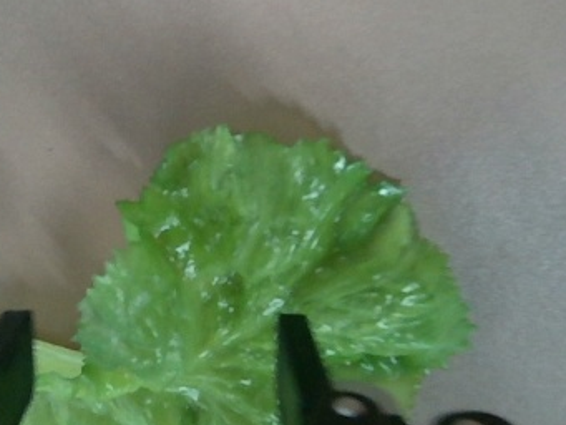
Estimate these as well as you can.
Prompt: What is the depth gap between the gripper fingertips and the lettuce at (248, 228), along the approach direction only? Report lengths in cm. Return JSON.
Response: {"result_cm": 2}

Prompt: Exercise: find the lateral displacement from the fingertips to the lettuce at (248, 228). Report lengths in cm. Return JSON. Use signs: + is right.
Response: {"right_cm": 3}

